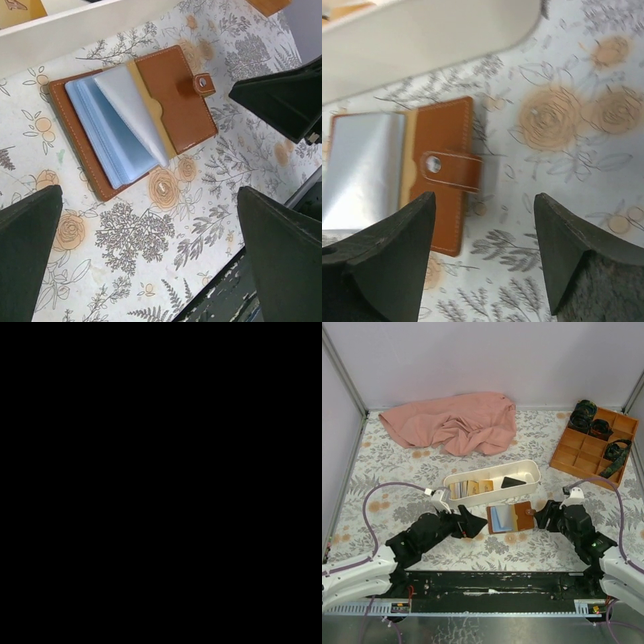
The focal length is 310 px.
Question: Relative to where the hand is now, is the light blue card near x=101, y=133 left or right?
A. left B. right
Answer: A.

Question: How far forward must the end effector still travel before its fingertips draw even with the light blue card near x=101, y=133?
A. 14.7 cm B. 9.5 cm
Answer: B.

